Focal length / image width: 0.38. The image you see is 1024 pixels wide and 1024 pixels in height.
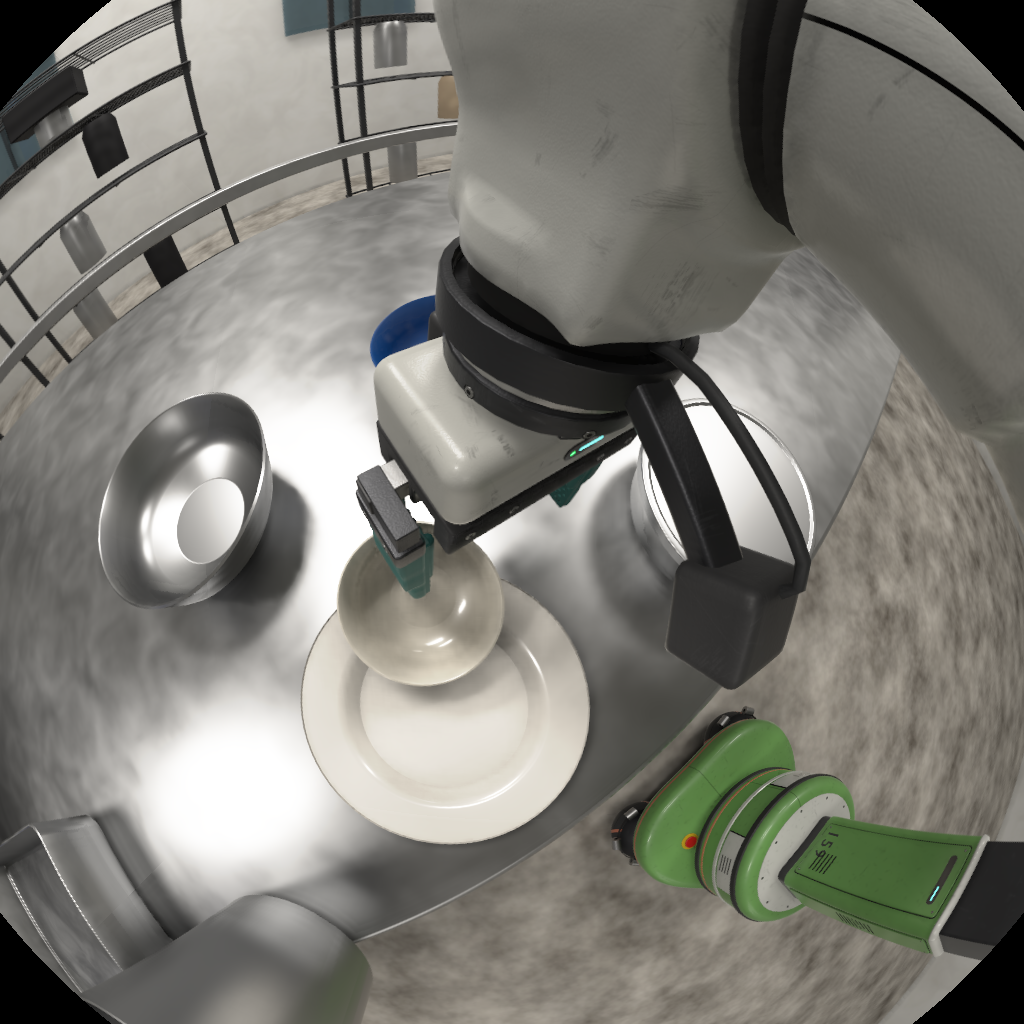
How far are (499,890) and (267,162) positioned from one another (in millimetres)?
4674

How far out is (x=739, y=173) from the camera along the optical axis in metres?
0.029

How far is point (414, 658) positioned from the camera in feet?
0.705

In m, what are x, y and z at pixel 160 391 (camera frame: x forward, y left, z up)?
(0.306, 0.403, 0.138)

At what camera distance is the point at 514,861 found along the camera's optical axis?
0.184 m

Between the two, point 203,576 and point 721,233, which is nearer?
point 721,233

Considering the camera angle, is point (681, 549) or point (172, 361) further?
point (172, 361)

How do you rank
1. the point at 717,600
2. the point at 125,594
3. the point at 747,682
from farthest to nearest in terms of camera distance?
1. the point at 747,682
2. the point at 125,594
3. the point at 717,600

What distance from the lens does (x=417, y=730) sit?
213mm

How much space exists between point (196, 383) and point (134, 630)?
0.261m

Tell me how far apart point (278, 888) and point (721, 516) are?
0.350 metres

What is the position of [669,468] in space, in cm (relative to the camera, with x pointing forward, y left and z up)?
(7.6, -3.2, 0.9)

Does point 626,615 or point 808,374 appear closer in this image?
point 626,615

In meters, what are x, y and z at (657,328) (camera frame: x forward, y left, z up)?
(0.064, -0.027, 0.034)

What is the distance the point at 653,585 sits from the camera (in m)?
0.270

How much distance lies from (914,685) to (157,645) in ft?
8.533

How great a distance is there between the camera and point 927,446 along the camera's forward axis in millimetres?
1817

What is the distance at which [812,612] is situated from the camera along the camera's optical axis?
121.0 cm

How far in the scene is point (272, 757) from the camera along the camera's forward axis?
0.195 metres

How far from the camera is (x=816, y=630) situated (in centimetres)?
118.0

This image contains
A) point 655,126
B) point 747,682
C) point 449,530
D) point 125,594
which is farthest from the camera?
point 747,682

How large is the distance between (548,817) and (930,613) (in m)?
2.599

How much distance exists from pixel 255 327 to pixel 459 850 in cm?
52.9
